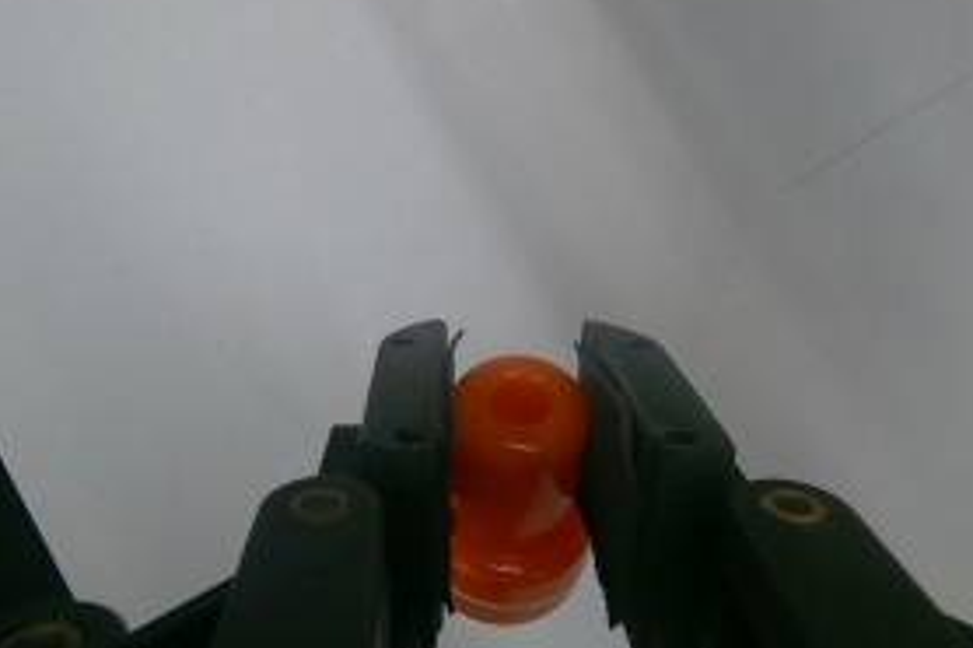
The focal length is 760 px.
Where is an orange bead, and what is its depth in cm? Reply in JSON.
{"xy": [512, 481], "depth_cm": 9.4}
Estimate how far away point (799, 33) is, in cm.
19.2
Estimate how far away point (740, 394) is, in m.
0.190
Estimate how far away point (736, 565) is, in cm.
6.9
